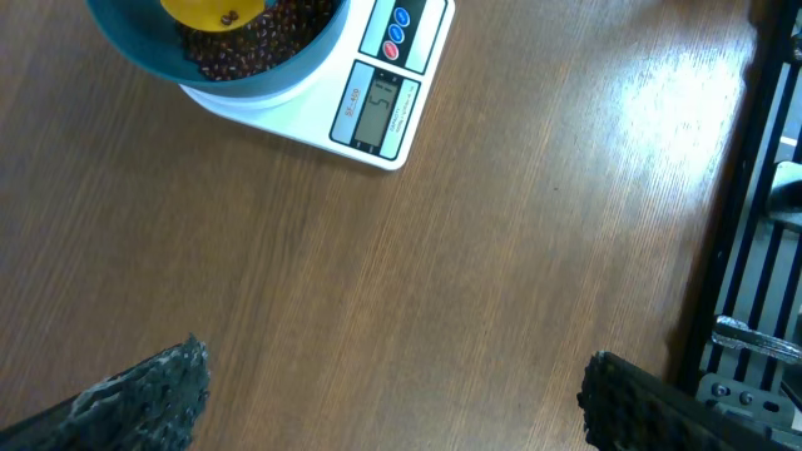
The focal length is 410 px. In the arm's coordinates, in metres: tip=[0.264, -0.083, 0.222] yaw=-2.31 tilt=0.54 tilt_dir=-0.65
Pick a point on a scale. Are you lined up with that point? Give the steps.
Scale: pixel (348, 112)
Going straight down, the gripper lands at: (415, 291)
Error right in the image ≈ -0.053 m
Error up in the image ≈ 0.141 m
Image right, in the arm's axes = (cos(yaw), sin(yaw)) = (cos(-2.31), sin(-2.31)) = (-0.674, -0.739)
Image up, in the arm's axes = (-sin(yaw), cos(yaw)) = (0.739, -0.674)
Move = error right × image right + error up × image up = -0.053 × (-0.674, -0.739) + 0.141 × (0.739, -0.674) = (0.140, -0.056) m
Goal = tip + move = (0.264, -0.083) + (0.140, -0.056) = (0.404, -0.139) m
Length of the move = √(0.140² + (-0.056)²) = 0.151 m
Lined up (within 0.02 m)? 0.151 ≥ 0.02, so no
